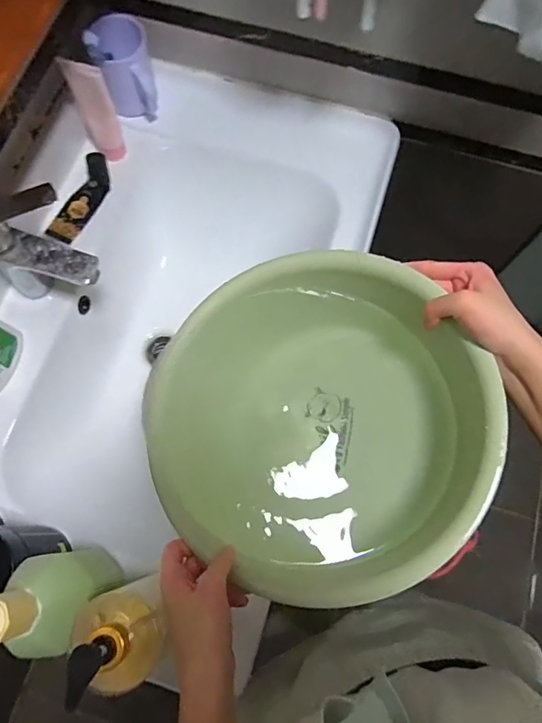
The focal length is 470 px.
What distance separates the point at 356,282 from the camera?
0.46 m

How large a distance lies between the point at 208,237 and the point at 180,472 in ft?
1.52

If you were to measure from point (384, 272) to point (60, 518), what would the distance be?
0.57m

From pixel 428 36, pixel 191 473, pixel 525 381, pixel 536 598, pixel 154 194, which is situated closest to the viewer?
pixel 525 381

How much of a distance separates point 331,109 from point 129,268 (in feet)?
1.32

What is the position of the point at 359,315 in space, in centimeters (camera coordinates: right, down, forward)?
(9.0, -4.7, 48.2)

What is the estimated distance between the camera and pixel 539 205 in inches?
32.61

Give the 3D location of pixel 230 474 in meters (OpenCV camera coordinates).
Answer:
(-0.041, 0.116, 0.478)

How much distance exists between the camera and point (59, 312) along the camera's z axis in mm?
671

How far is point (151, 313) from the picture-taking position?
805mm

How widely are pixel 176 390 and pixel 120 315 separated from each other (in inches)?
14.19

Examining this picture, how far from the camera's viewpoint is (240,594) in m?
0.39

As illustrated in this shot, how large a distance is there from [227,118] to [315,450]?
1.850 feet

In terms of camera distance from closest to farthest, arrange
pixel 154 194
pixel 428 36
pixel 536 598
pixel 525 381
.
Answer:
pixel 525 381
pixel 536 598
pixel 428 36
pixel 154 194

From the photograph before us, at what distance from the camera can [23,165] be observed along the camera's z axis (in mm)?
669

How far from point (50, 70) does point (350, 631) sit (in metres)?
0.83

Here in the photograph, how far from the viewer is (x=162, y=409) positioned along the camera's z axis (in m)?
0.46

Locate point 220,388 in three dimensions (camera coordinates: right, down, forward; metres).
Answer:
(-0.052, 0.029, 0.490)

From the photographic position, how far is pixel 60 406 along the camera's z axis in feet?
2.33

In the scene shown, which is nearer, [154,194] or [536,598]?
[536,598]

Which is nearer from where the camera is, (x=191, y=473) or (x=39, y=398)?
(x=191, y=473)

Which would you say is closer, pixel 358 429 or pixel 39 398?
pixel 358 429

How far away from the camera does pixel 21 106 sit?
65.0 centimetres
